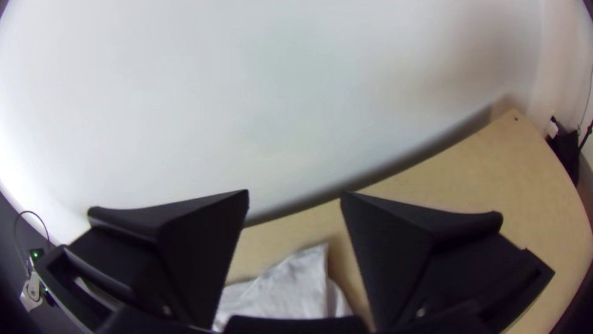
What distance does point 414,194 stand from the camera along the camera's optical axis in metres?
0.218

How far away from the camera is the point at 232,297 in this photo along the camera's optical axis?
0.216m

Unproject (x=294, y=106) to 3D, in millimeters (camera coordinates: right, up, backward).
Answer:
(0, 35, -212)

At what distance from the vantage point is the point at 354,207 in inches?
3.95

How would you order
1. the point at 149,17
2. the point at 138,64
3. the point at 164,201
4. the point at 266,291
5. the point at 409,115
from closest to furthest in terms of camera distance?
1. the point at 149,17
2. the point at 138,64
3. the point at 266,291
4. the point at 409,115
5. the point at 164,201

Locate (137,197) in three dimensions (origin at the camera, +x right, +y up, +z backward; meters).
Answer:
(-0.253, -0.091, -0.262)

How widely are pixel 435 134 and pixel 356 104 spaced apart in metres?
0.167

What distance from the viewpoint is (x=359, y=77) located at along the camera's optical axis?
20.3 cm

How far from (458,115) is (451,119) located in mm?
17

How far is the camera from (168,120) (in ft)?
0.635

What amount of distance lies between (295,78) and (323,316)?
0.242m

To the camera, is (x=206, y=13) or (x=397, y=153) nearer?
(x=206, y=13)

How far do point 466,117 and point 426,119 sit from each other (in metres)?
0.105

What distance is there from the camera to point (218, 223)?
79 mm

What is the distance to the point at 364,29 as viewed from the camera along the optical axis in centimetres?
16.9

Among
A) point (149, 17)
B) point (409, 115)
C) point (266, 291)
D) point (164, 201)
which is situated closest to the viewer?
point (149, 17)

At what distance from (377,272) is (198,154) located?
0.721 ft

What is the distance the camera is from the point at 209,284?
0.067 metres

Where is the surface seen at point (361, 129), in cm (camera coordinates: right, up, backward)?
(8.0, 1.4, -24.8)

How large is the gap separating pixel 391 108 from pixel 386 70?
2.10 inches

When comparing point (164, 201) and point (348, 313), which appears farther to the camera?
point (164, 201)

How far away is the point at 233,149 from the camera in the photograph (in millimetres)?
234

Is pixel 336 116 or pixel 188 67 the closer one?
pixel 188 67
